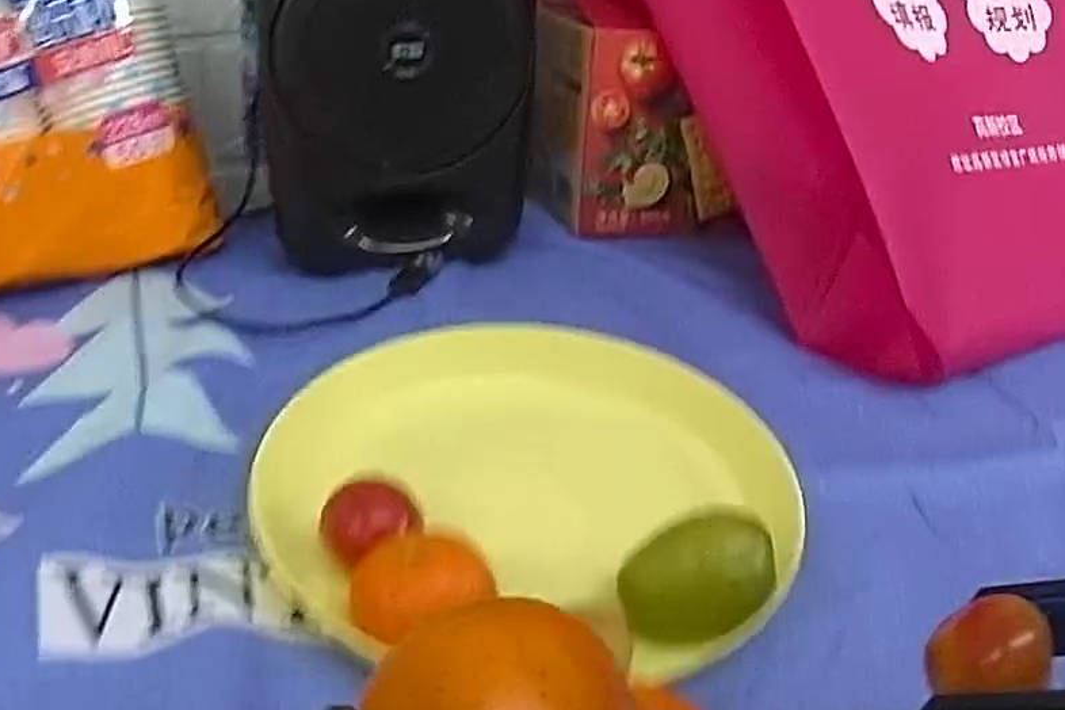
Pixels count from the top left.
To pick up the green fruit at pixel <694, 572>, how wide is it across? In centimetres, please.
About 4.8 cm
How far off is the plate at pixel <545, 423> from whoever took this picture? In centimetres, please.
About 38.4 cm
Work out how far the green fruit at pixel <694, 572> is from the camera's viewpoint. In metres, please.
About 0.284 m
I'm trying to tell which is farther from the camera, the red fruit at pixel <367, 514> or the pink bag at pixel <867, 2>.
The pink bag
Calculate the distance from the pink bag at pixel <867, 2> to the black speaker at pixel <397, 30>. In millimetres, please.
About 222 mm
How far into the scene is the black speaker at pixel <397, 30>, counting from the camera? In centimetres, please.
About 40.8 cm
